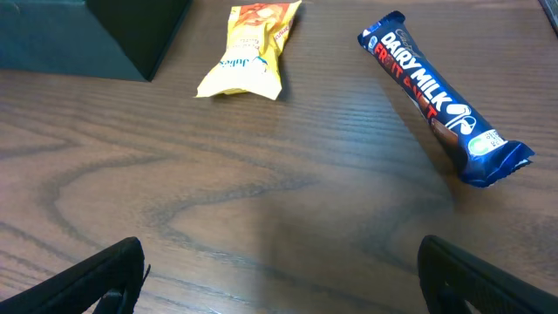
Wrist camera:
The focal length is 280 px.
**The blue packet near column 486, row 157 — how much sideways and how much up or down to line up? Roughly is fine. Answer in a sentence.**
Relative to where the gripper currently aims, the blue packet lies 12 cm to the right and 1 cm up.

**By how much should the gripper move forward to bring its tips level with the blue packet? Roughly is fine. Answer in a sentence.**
Ignoring sideways offset, the blue packet is ahead of the fingertips along the tool axis by 7 cm.

